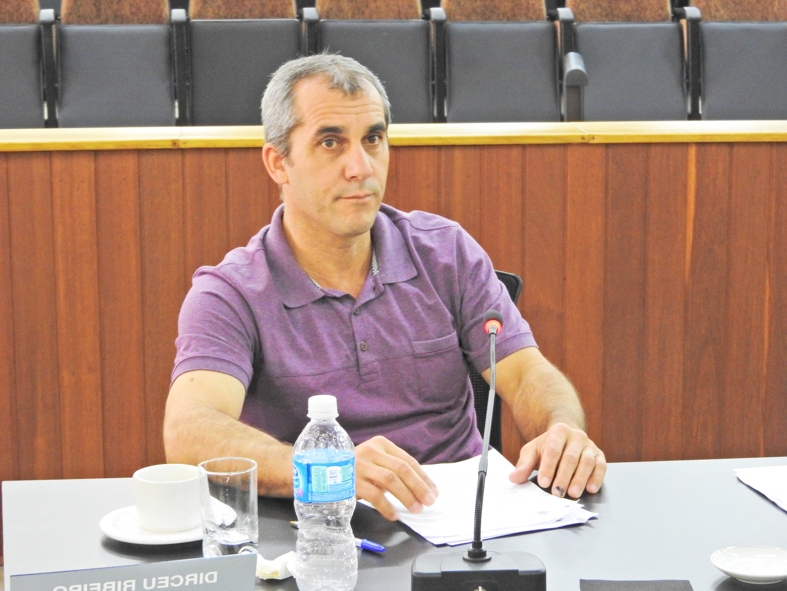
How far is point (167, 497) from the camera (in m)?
2.199
